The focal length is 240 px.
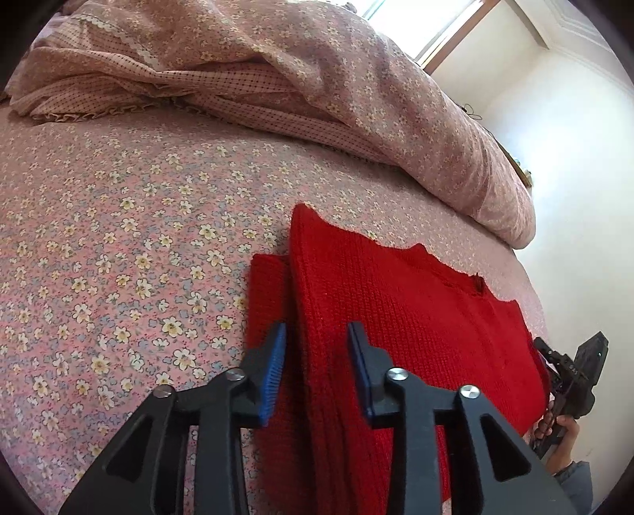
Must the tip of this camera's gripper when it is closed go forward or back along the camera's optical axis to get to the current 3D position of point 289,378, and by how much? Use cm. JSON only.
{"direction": "back", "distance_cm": 2.2}

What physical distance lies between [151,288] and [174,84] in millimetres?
202

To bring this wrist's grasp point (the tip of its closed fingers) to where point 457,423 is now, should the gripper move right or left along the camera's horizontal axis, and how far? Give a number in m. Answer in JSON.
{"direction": "right", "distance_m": 0.044}

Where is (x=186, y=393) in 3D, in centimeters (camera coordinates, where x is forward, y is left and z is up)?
(6.1, 4.2, -4.0)

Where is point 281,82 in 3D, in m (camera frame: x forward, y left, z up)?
(0.178, 0.034, 0.171)

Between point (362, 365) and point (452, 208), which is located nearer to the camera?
point (362, 365)

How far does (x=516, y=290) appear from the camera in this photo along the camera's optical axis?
415 millimetres

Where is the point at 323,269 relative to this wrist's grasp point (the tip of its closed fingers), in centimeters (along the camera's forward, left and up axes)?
(1.5, -0.4, 3.3)

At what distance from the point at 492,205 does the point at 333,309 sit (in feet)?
1.520

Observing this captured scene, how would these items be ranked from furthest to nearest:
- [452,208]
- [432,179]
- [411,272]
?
[452,208] > [432,179] > [411,272]

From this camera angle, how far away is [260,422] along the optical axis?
61 mm

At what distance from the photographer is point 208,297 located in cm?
11.9

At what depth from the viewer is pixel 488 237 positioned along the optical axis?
47.2 cm

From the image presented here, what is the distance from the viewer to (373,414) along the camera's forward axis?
0.064 metres

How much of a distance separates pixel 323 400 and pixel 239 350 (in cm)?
4.8

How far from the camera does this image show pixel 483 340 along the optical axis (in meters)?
0.203

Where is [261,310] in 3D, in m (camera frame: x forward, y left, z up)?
(0.126, 0.030, -0.023)

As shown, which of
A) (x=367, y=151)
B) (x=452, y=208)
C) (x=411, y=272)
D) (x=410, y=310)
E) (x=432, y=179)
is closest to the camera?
(x=410, y=310)

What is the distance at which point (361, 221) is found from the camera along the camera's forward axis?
220 mm

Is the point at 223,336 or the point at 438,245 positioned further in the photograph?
the point at 438,245

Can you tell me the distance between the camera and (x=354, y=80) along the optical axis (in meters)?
0.192

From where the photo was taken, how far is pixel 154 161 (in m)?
0.140

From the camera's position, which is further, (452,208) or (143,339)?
(452,208)

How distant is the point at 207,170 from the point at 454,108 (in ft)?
1.055

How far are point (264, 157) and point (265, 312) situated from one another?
0.144 meters

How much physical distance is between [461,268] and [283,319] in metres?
0.270

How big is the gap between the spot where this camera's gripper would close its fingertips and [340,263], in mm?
46
